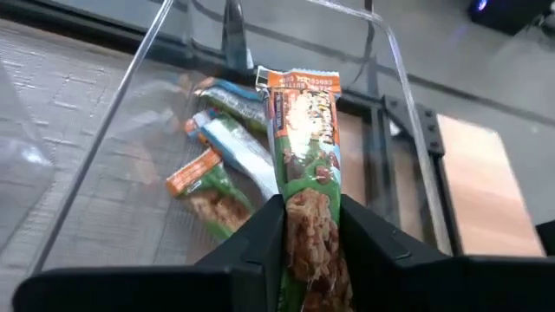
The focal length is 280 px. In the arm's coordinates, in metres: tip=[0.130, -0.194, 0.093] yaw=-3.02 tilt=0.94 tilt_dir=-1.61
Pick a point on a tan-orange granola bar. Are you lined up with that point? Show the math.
Tan-orange granola bar: at (305, 148)
Going straight down, the gripper lands at: (310, 204)
Gap right in the picture ≈ -0.008 m
Gap up in the picture ≈ 0.010 m
Picture right, in the arm's axes = (cos(yaw), sin(yaw)) = (cos(-3.02), sin(-3.02)) = (-0.993, -0.121)
Picture up, in the arm's axes = (-sin(yaw), cos(yaw)) = (0.121, -0.993)
Move = gap right × picture right + gap up × picture up = -0.008 × (-0.993, -0.121) + 0.010 × (0.121, -0.993) = (0.009, -0.009) m
New position = tip + move = (0.130, -0.194) + (0.009, -0.009) = (0.139, -0.203) m
Length of the move = √(0.009² + (-0.009)²) = 0.013 m
Lined up (within 0.02 m)? 0.013 < 0.02, so yes
